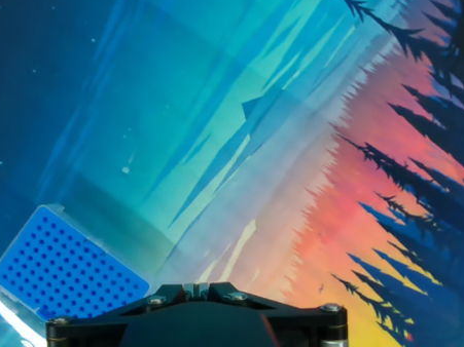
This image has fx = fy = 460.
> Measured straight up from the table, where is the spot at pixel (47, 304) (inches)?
about 1.2 in
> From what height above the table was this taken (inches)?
about 17.3 in
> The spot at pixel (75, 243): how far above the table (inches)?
about 1.3 in
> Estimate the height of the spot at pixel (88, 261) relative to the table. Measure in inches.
about 1.3 in
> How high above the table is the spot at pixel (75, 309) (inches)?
about 1.2 in
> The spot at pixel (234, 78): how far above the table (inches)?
about 0.0 in
